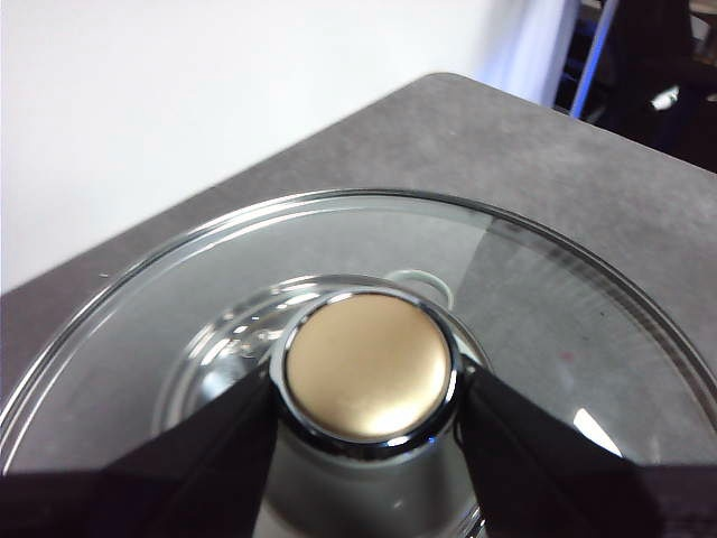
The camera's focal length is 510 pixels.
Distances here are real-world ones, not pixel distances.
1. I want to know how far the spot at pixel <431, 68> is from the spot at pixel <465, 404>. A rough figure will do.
1006 millimeters
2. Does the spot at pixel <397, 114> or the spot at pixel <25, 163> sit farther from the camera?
the spot at pixel <397, 114>
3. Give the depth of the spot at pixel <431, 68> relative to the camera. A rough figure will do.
1017 millimeters
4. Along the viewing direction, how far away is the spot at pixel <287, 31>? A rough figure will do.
706 millimeters
